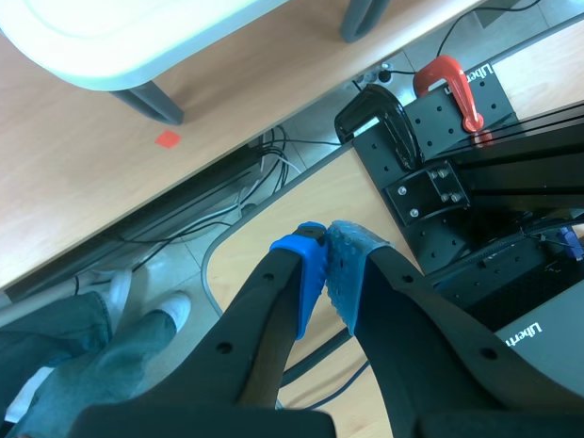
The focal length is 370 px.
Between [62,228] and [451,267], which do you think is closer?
[451,267]

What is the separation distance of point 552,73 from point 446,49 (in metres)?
0.864

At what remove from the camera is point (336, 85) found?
454mm

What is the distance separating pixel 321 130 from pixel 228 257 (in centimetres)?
79.7

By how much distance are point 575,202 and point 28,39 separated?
365 mm

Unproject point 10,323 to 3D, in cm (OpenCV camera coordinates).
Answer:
(-67.8, 25.2, 88.0)

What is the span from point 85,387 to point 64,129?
53.4 centimetres

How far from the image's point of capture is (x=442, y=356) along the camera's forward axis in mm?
71

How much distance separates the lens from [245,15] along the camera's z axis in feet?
0.786

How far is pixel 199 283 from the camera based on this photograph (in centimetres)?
120.3

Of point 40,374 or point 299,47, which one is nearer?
point 299,47

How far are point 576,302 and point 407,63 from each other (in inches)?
40.46

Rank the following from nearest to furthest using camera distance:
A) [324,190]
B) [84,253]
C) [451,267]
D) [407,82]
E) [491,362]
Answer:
[491,362] < [451,267] < [324,190] < [84,253] < [407,82]

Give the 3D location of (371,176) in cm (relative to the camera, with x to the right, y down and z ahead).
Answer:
(9.4, -5.0, 43.9)

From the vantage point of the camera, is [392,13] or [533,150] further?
[392,13]

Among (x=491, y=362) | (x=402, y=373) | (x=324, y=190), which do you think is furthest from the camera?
(x=324, y=190)

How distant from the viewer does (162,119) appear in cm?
42.4

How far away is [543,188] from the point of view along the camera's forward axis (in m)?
0.281

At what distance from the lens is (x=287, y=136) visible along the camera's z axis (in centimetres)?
113.0

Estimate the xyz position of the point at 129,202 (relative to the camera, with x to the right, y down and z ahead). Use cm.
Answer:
(-19.7, -1.9, 44.9)

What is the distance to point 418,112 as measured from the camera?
0.437m

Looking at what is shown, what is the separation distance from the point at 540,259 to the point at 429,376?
46.8cm

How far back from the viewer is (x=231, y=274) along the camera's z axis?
0.443 m
